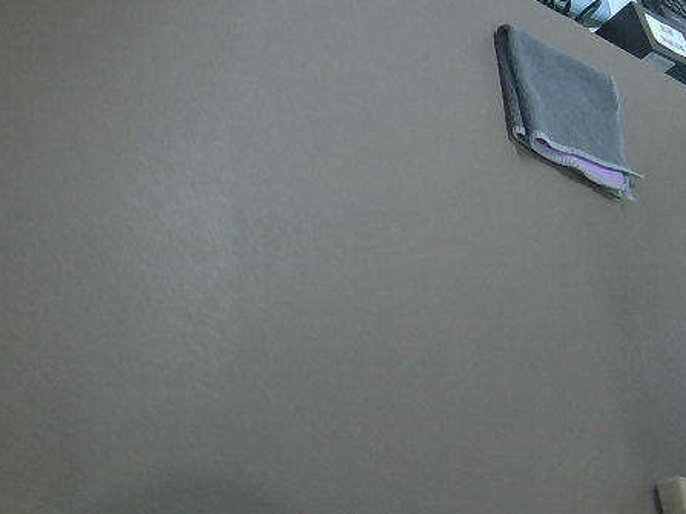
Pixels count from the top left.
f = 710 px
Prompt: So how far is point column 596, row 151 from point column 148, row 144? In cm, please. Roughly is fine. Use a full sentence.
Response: The Euclidean distance from point column 596, row 151 to point column 148, row 144 measures 37 centimeters.

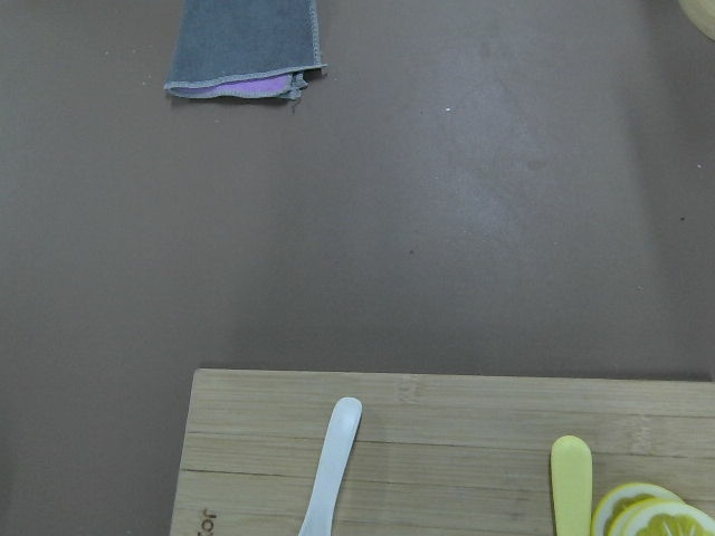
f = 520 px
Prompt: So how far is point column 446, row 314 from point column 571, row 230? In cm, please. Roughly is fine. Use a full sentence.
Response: The Euclidean distance from point column 446, row 314 to point column 571, row 230 measures 11 centimeters.

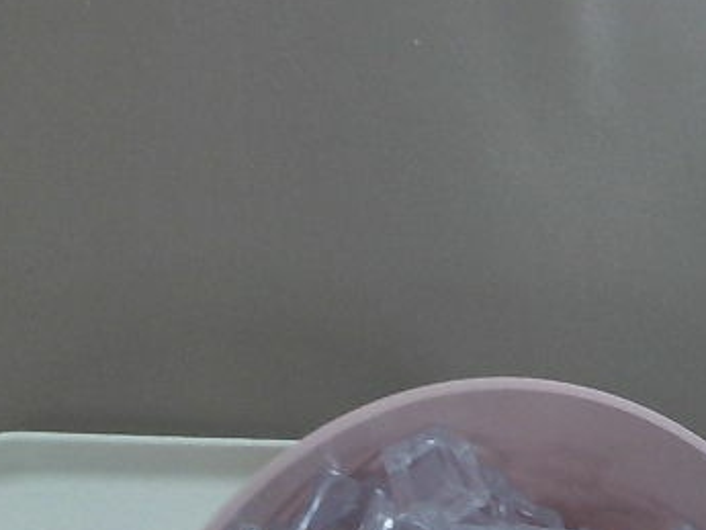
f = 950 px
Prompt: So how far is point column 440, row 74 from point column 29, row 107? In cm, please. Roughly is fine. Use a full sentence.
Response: The Euclidean distance from point column 440, row 74 to point column 29, row 107 measures 16 centimeters.

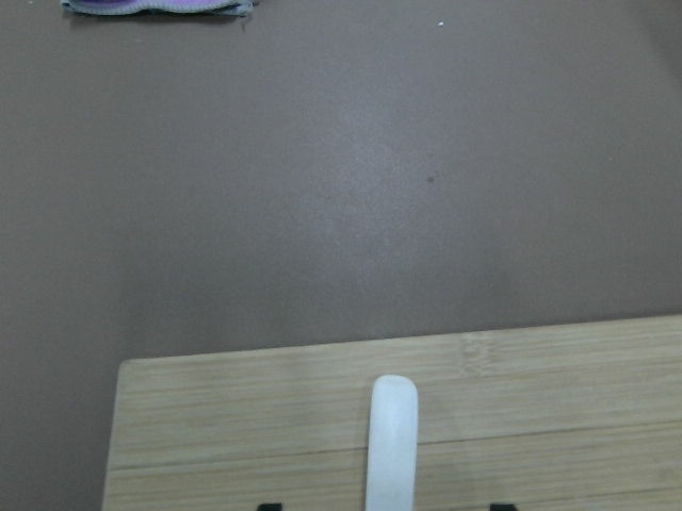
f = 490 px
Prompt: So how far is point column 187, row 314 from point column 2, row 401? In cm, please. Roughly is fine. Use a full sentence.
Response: The Euclidean distance from point column 187, row 314 to point column 2, row 401 measures 8 centimeters.

